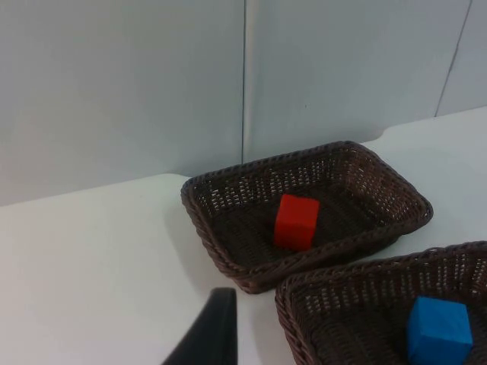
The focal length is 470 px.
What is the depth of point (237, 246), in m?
0.599
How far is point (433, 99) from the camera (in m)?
0.872
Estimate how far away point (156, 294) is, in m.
0.557
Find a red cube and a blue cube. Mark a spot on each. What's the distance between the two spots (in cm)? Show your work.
Red cube: at (294, 228), depth ≈ 56.6 cm
Blue cube: at (438, 326), depth ≈ 46.2 cm
Difference across the image ≈ 15.7 cm
Depth difference = 56.6 − 46.2 = 10.4 cm
Distance = √(difference across the image² + depth difference²) = √(15.7² + 10.4²) = 18.8 cm
